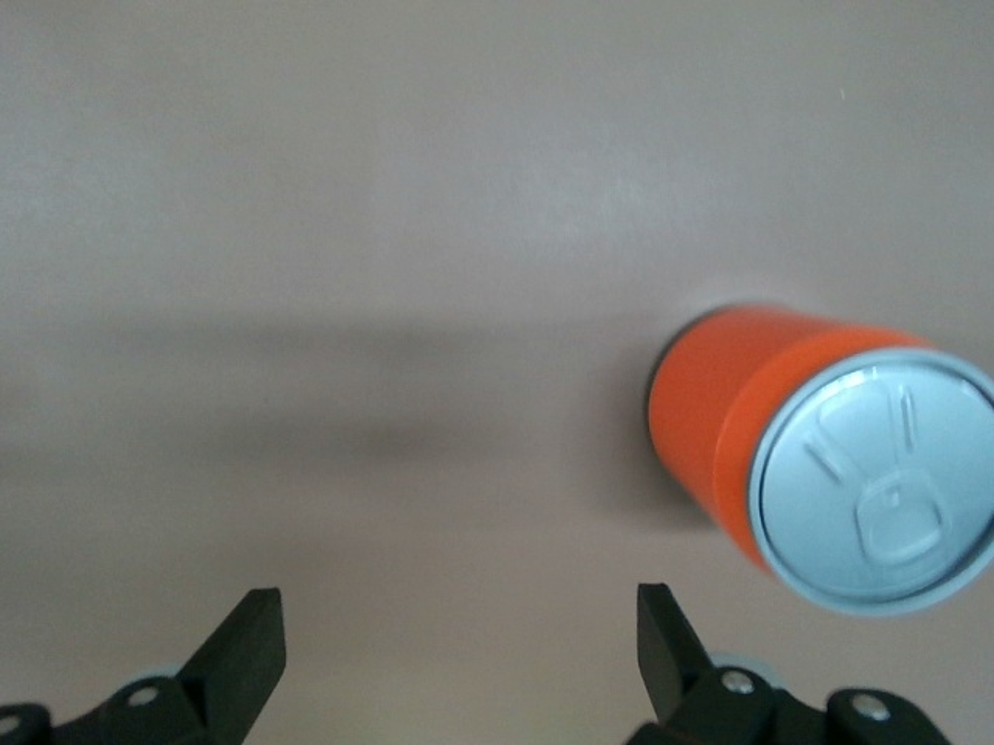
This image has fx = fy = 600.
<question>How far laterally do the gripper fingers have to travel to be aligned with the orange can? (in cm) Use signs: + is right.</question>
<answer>20.7</answer>
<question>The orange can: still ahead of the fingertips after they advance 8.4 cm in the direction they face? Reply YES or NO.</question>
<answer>YES</answer>
